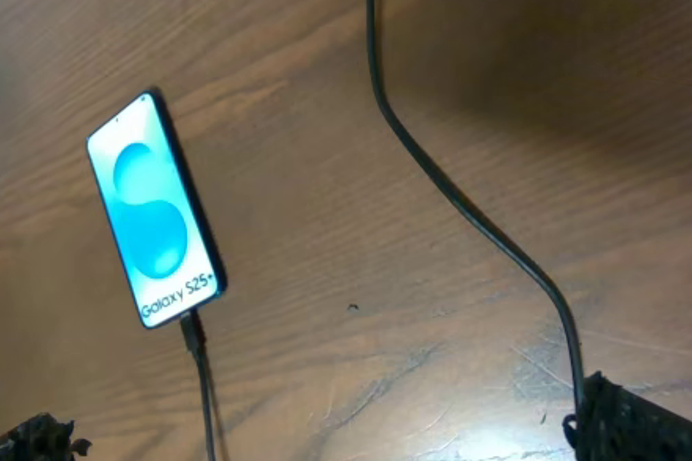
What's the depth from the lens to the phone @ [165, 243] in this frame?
That's 34.8cm.
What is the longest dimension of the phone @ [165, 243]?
My estimate is 15.3cm.
